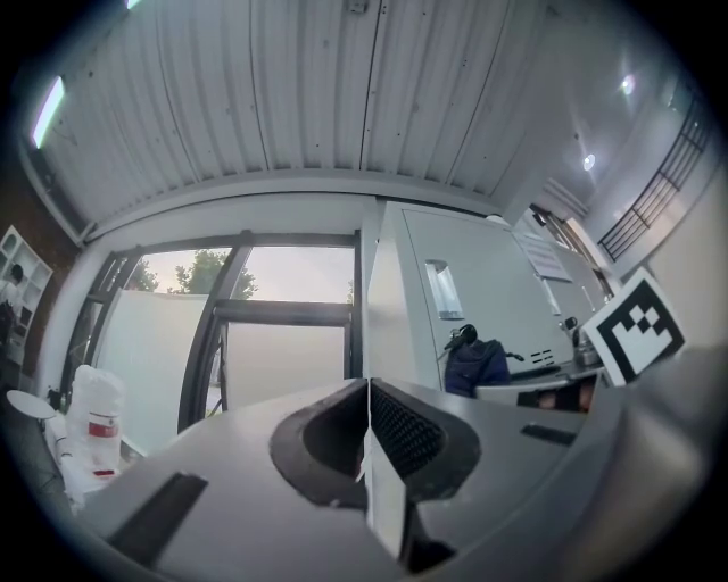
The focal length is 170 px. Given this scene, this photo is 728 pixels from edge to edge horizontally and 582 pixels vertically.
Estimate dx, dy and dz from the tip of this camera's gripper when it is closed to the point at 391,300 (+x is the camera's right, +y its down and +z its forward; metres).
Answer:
(0.035, -0.039, 0.190)

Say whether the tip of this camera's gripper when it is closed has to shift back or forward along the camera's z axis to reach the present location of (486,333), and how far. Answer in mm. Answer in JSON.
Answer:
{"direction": "forward", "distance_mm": 105}

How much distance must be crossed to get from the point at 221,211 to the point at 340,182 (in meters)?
0.970

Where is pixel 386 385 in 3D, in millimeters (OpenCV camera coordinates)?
(11, 55, 94)

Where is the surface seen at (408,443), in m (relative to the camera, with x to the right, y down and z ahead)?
(0.020, 0.073, 0.066)

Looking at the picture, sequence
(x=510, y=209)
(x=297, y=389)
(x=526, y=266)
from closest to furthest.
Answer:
1. (x=526, y=266)
2. (x=297, y=389)
3. (x=510, y=209)

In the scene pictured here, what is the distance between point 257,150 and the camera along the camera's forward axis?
0.936m

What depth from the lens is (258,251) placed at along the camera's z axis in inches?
48.65

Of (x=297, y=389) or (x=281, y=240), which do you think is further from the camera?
(x=281, y=240)

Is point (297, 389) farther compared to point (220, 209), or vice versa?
point (220, 209)

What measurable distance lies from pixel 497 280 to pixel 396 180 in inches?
47.04

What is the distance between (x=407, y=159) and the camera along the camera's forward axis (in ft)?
3.619

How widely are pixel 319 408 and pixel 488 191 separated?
75.34 inches

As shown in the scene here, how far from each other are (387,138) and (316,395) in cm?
145.1

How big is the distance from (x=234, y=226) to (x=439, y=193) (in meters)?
1.665

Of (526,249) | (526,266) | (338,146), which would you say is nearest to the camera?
(526,266)

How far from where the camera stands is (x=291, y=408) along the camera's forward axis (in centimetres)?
6.5

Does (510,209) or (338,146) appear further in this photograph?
(510,209)

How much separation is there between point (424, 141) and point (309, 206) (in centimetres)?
95.9

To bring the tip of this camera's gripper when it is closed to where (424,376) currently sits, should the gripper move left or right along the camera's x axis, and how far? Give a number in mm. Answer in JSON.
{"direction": "right", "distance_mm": 57}

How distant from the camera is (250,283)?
1070mm

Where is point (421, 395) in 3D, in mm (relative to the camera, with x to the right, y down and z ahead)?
(28, 54, 80)

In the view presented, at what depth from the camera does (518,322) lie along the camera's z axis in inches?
9.09

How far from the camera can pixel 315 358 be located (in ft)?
2.983

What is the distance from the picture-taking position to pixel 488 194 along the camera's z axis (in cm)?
128.4

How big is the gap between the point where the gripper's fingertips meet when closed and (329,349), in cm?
90.4

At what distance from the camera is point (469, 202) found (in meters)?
1.200
